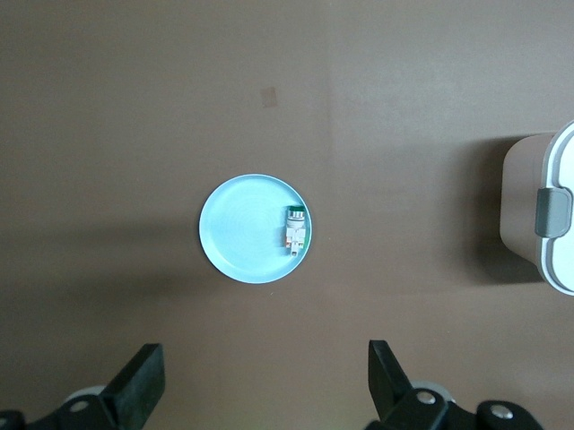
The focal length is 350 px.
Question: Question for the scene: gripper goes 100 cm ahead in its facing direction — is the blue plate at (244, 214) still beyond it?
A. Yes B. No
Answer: B

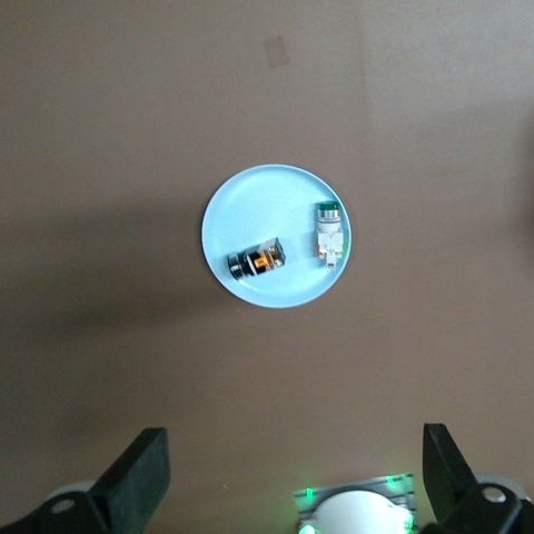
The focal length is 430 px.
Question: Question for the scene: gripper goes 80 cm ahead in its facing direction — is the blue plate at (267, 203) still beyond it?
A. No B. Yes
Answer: A

